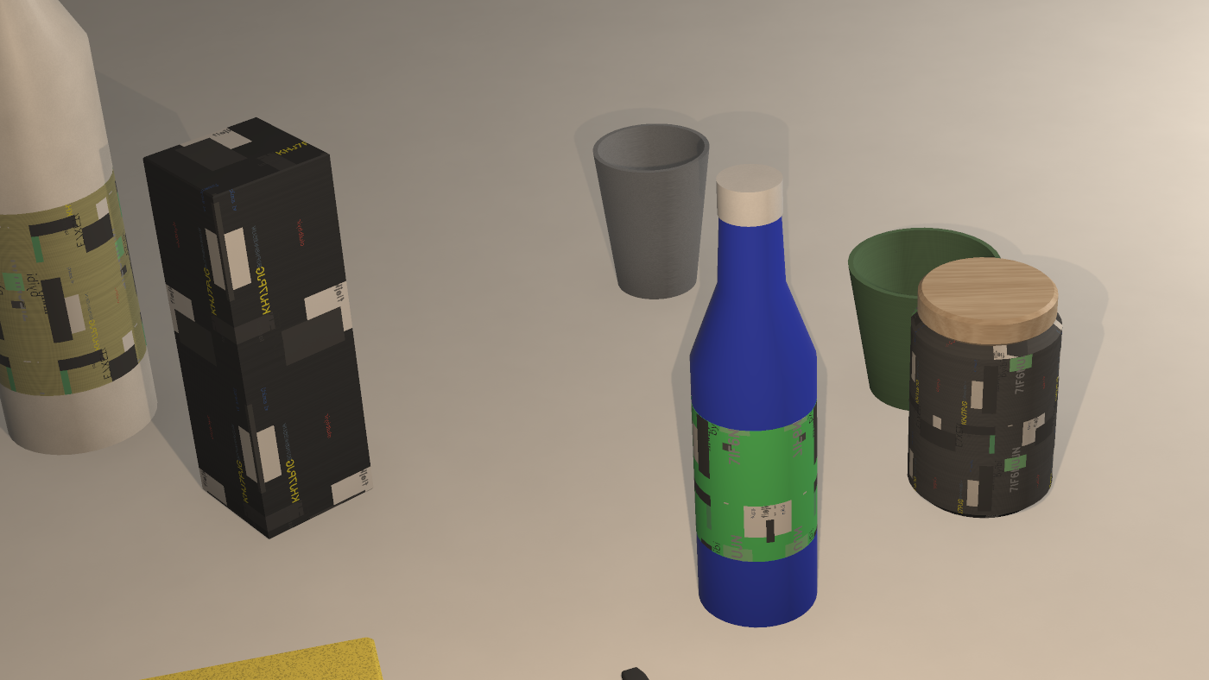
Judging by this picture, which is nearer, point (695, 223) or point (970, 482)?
point (970, 482)

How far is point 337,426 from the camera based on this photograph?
3.631 ft

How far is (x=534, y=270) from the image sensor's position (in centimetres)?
135.5

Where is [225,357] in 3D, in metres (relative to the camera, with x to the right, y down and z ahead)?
(-0.195, 0.009, 1.059)

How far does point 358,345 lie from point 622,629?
337mm

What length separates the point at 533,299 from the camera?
1.321m

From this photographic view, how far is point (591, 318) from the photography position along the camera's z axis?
50.96 inches

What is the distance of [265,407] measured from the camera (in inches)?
42.10

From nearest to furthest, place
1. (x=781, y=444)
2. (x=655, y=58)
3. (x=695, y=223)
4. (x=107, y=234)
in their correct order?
(x=781, y=444) → (x=107, y=234) → (x=695, y=223) → (x=655, y=58)

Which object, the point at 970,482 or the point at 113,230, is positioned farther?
the point at 113,230

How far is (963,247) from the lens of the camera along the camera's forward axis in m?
1.192

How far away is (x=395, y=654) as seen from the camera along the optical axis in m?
1.013

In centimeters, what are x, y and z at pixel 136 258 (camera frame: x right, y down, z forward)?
(-31.8, -5.6, 140.1)

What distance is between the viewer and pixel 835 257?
134.8cm

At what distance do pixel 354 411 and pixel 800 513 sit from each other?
263 millimetres

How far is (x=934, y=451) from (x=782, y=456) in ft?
0.449

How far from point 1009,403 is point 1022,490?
57mm
